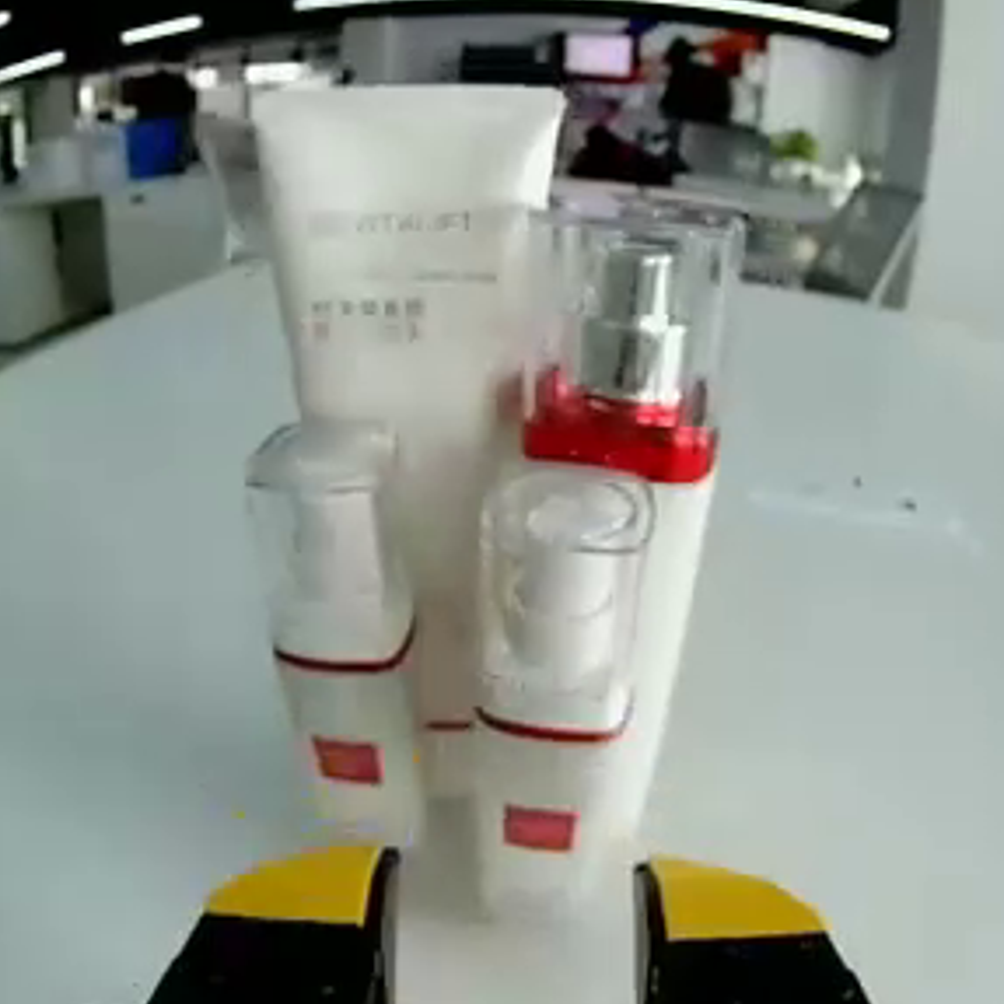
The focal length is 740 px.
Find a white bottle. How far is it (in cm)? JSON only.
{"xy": [341, 603], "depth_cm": 13.6}
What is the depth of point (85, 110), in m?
3.43
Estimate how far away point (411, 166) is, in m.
0.13
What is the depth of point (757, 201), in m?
2.35
